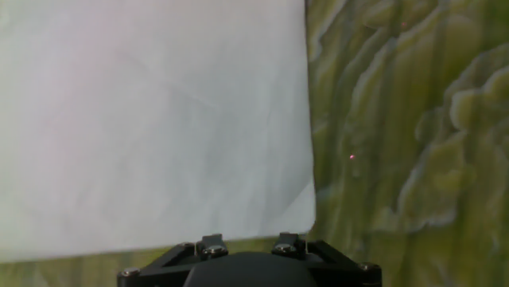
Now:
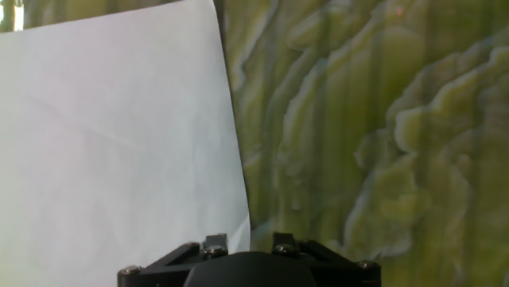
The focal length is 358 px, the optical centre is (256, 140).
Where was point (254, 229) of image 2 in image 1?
[317, 193]
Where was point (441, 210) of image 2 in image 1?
[484, 185]
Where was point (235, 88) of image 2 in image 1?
[312, 59]
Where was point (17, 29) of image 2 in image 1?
out of view
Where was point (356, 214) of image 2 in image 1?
[410, 185]
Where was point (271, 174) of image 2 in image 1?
[336, 142]
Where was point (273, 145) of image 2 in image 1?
[340, 115]
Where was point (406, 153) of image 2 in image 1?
[458, 131]
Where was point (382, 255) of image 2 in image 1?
[429, 225]
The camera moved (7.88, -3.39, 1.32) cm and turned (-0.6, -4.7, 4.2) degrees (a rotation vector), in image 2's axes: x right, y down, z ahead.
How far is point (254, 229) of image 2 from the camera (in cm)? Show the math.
Same point in image 1: (317, 193)
Lens distortion: small
With the camera's turn undone = (317, 193) rotated by (0.6, 4.7, -4.2) degrees = (351, 184)
Parallax in x = 351 - 254 = 97 px
Pixels from centre = 351 - 256 = 95 px
Depth = (focal length × move right - pixels from centre × move ahead) / parallax = (358 × 7.88 - 95 × 1.32) / 97 = (2821.04 - 125.4) / 97 = 2695.64 / 97 = 27.8 cm
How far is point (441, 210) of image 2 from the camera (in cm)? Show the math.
Same point in image 1: (484, 185)
Lens distortion: small
With the camera's turn undone = (484, 185) rotated by (0.6, 4.7, -4.2) degrees = (530, 165)
Parallax in x = 530 - 441 = 89 px
Pixels from centre = 530 - 256 = 274 px
Depth = (focal length × move right - pixels from centre × move ahead) / parallax = (358 × 7.88 - 274 × 1.32) / 89 = (2821.04 - 361.68) / 89 = 2459.36 / 89 = 27.6 cm
